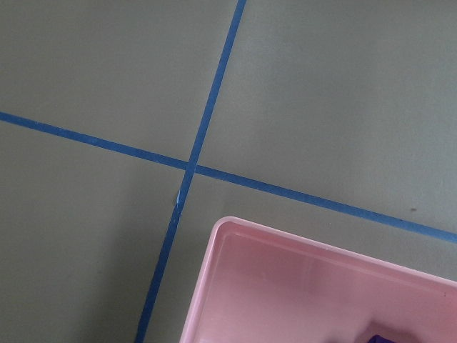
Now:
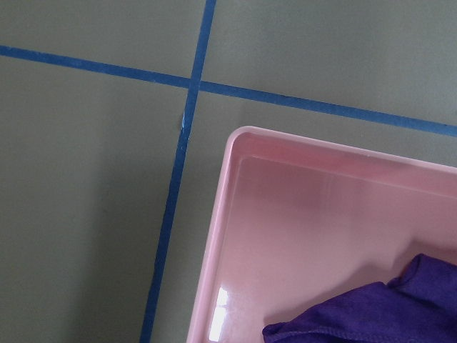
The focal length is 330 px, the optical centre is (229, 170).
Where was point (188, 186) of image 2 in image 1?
[177, 256]
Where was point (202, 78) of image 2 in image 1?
[198, 163]
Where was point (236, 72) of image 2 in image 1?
[227, 160]
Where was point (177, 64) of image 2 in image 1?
[178, 149]
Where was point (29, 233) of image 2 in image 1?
[27, 287]
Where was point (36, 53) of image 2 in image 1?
[59, 129]
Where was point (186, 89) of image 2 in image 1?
[184, 171]
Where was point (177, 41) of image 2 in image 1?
[180, 130]
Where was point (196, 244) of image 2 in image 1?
[178, 310]
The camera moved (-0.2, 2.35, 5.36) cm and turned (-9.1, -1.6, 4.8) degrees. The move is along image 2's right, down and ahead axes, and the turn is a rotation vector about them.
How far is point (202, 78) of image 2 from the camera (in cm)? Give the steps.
Same point in image 1: (198, 163)
Lens distortion: small
Without the rotation = (198, 163) rotated by (9.1, 1.6, -4.8) degrees = (204, 112)
Disparity in y = 112 - 78 = 34 px
Pixels from centre = 112 - 170 = -58 px
Depth = (focal length · move down - pixels from centre · move ahead) / disparity = (330 · 2.35 - (-58) · 5.36) / 34 = (775.5 - (-310.88)) / 34 = 1086.38 / 34 = 32.0 cm
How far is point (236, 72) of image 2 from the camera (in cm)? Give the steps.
Same point in image 1: (227, 160)
Lens distortion: small
Without the rotation = (227, 160) rotated by (9.1, 1.6, -4.8) degrees = (233, 107)
Disparity in y = 107 - 72 = 35 px
Pixels from centre = 107 - 170 = -63 px
Depth = (focal length · move down - pixels from centre · move ahead) / disparity = (330 · 2.35 - (-63) · 5.36) / 35 = (775.5 - (-337.68)) / 35 = 1113.18 / 35 = 31.8 cm
